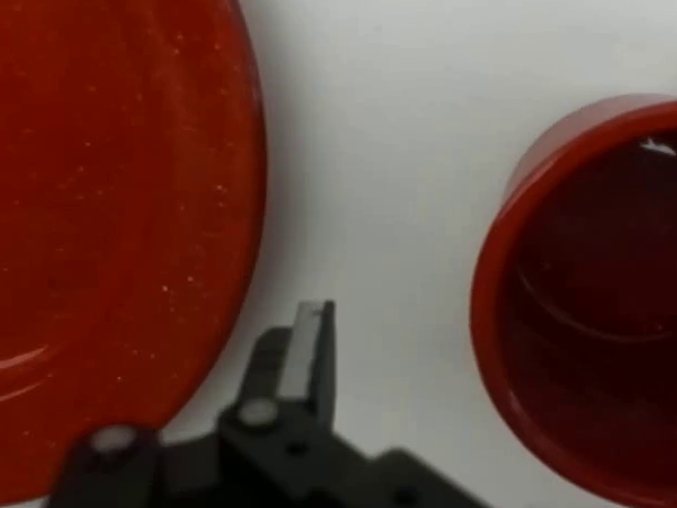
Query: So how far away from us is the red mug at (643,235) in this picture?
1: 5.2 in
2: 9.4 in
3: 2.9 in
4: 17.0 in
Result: 2
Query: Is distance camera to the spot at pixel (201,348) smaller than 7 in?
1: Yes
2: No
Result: 2
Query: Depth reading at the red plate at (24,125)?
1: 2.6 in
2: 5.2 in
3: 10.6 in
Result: 3
